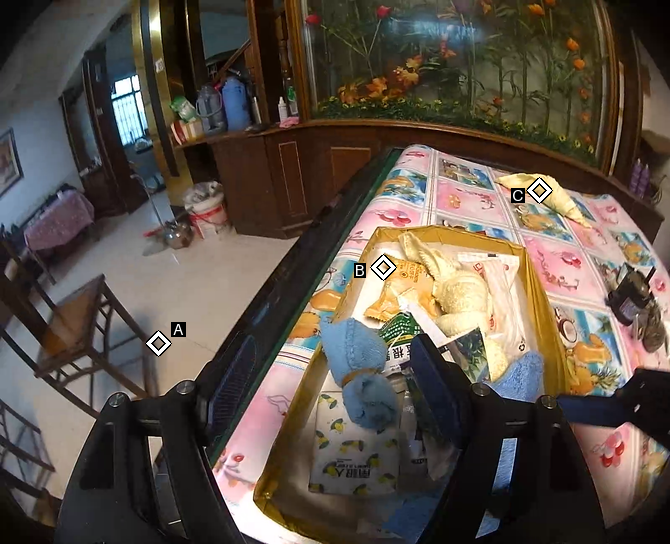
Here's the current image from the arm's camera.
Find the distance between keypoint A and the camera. 111.4 cm
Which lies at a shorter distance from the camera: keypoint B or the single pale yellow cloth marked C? keypoint B
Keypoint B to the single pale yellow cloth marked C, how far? 43.9 cm
